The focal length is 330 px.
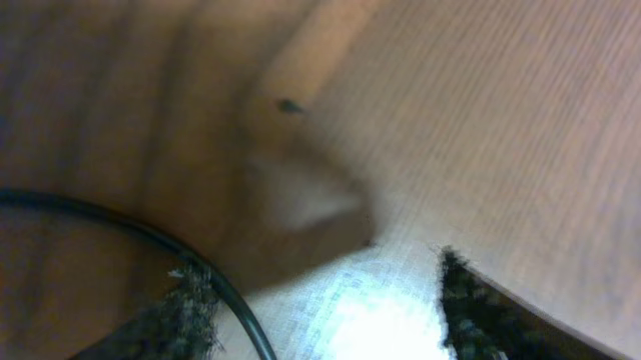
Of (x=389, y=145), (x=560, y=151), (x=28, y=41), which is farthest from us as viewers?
(x=560, y=151)

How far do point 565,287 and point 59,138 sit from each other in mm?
202

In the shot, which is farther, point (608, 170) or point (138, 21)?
point (608, 170)

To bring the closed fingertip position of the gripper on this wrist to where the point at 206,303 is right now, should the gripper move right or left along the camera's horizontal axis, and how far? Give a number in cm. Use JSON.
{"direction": "left", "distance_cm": 3.2}

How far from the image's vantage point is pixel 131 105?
9.3 centimetres

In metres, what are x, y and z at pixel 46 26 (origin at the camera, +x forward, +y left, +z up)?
(0.085, 0.072, 0.040)

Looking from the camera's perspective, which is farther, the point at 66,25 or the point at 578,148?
the point at 578,148

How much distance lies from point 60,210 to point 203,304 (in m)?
0.047

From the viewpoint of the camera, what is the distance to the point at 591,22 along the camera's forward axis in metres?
0.143

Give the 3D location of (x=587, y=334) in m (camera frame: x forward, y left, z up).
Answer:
(0.152, -0.127, -0.074)

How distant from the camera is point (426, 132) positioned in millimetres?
121

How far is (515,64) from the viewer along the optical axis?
0.132 metres

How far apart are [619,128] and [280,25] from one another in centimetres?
16.3

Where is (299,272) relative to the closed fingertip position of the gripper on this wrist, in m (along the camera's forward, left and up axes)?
(0.015, 0.006, 0.003)

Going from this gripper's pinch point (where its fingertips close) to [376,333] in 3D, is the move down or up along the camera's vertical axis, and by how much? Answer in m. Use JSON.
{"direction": "down", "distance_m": 0.022}

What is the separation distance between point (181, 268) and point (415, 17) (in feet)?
0.384

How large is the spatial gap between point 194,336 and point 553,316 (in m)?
0.153

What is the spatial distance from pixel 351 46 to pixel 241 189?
6.1cm

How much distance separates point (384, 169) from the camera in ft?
0.384

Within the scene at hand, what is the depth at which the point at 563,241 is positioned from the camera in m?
0.145

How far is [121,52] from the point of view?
0.091 metres

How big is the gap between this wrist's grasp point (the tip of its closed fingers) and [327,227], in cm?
2.5

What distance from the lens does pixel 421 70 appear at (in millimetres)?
120

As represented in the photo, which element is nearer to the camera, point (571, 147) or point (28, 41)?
point (28, 41)

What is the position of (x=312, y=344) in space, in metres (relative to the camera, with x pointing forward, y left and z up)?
(0.112, 0.002, -0.058)

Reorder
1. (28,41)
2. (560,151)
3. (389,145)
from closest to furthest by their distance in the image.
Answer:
(28,41)
(389,145)
(560,151)

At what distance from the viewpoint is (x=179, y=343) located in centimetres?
7.9
